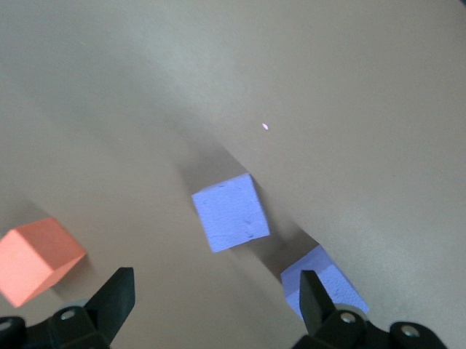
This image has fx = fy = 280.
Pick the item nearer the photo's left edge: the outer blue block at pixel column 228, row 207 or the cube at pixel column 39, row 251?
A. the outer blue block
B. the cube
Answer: B
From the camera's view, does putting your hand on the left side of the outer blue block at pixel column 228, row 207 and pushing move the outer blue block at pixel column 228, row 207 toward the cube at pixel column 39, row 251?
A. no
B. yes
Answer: A
